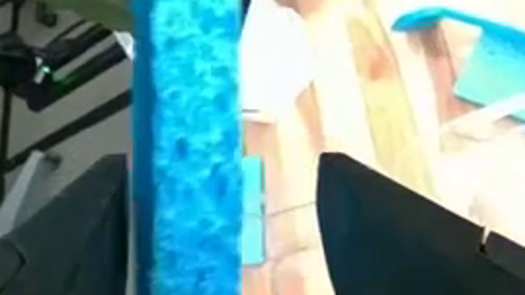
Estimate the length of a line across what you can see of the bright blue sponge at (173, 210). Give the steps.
Physical size: about 1.5 cm
Edges: (135, 210), (242, 210)
Size in the image = 242 - 135 = 107 px
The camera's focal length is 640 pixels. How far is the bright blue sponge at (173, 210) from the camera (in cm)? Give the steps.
Distance from the camera = focal length * physical size / size in the image = 640 * 1.5 / 107 = 9.0 cm
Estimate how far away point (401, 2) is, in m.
0.599
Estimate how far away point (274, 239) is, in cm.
59.9
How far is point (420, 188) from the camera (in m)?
0.519
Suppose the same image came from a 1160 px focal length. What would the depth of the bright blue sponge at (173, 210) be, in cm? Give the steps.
Distance from the camera = focal length * physical size / size in the image = 1160 * 1.5 / 107 = 16.3 cm
